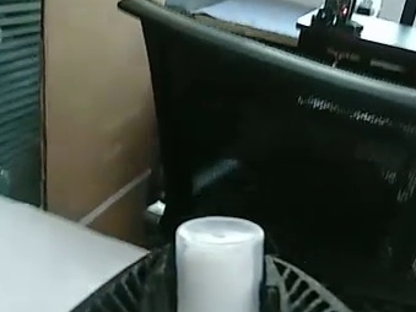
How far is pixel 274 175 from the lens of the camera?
0.564 metres

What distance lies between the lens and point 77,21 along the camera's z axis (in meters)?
1.193

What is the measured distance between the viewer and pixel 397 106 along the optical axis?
39.5 centimetres

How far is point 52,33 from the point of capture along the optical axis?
3.745 feet

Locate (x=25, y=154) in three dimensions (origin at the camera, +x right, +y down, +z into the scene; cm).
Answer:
(-39.9, -0.3, 123.7)

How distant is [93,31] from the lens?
4.121 feet

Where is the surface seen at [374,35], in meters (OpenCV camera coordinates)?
(0.344, -0.249, 1.140)

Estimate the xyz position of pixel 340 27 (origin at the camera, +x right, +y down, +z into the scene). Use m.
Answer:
(0.265, -0.256, 1.110)

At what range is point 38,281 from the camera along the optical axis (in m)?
0.463

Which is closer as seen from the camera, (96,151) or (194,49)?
(194,49)

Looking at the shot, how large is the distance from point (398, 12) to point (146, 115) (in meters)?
0.981

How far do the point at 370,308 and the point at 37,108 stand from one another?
87.7 centimetres

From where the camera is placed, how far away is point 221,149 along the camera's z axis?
0.587 meters

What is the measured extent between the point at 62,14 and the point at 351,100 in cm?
86.4

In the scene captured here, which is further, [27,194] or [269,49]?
[27,194]

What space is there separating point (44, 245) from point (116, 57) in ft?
3.022

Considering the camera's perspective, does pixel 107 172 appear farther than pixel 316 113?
Yes

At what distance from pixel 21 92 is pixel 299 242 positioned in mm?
782

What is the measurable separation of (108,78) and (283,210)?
884 mm

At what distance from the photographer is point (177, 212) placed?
2.421 ft

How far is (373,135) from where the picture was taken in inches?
17.78
